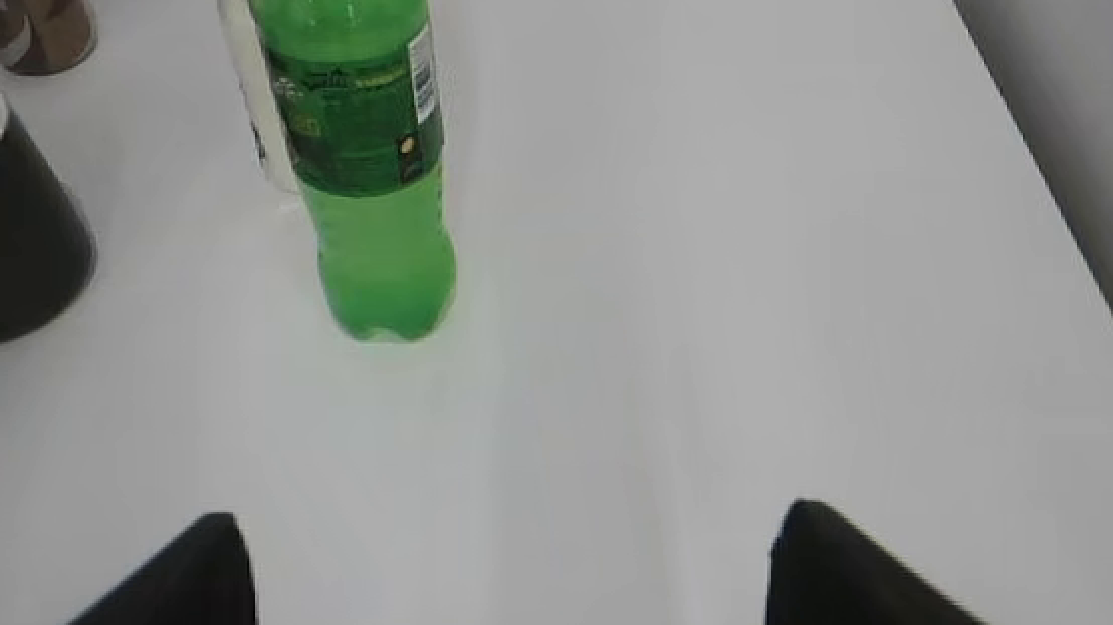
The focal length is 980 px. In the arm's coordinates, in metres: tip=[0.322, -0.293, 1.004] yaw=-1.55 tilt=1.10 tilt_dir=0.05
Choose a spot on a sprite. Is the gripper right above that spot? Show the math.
Sprite: at (358, 139)
Where the gripper would land: below the picture
Error right in the picture ≈ -0.055 m
Error up in the picture ≈ 0.213 m
Picture right, in the arm's axes = (cos(yaw), sin(yaw)) = (cos(-1.55), sin(-1.55)) = (0.021, -1.000)
Picture up, in the arm's axes = (-sin(yaw), cos(yaw)) = (1.000, 0.021)
Move = error right × picture right + error up × picture up = -0.055 × (0.021, -1.000) + 0.213 × (1.000, 0.021) = (0.212, 0.059) m
New position = tip + move = (0.322, -0.293) + (0.212, 0.059) = (0.534, -0.234) m
Distance to move = √(0.212² + 0.059²) = 0.220 m
Lined up (within 0.02 m)? 0.220 ≥ 0.02, so no
